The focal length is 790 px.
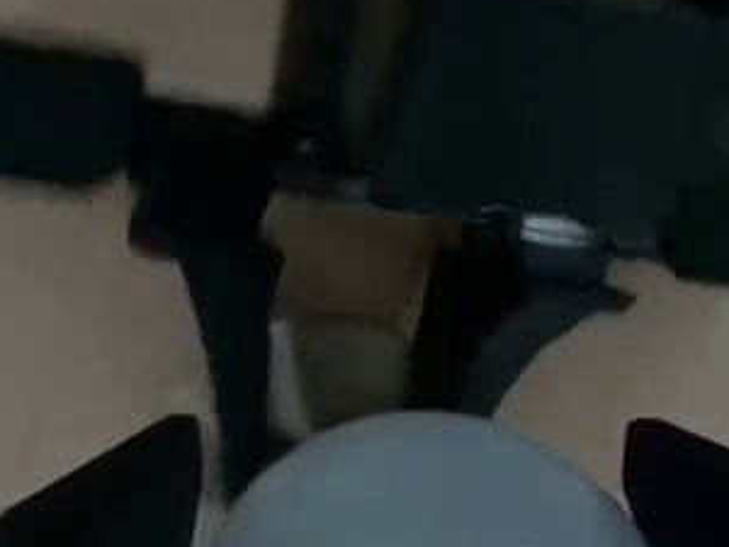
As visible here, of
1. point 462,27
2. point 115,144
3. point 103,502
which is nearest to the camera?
point 103,502

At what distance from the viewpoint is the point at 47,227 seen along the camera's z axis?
23.5 centimetres

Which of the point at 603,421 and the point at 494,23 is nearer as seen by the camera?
the point at 494,23

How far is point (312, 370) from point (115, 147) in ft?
0.345

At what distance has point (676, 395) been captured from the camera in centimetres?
25.0

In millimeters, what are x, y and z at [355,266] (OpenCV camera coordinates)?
(-3, -2, 244)

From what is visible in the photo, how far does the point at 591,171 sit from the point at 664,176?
0.038ft

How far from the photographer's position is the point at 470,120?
0.367 feet

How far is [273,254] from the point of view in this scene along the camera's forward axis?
6.76 inches

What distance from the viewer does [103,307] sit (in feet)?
0.772

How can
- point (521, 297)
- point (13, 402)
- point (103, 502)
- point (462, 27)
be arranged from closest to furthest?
point (103, 502)
point (462, 27)
point (521, 297)
point (13, 402)

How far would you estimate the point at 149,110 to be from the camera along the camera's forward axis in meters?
0.157

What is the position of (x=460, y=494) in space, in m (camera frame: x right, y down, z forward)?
(0.011, 0.026, 0.093)

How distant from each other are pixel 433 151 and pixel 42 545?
72 mm

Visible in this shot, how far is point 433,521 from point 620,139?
0.205ft

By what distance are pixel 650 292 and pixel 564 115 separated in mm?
152

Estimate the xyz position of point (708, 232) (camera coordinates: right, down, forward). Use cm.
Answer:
(7.9, -0.9, 18.5)

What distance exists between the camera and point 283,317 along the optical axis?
0.239 meters

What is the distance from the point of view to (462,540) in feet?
0.293

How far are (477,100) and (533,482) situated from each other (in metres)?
0.052

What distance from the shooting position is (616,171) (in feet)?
0.391

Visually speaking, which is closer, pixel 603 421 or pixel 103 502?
pixel 103 502
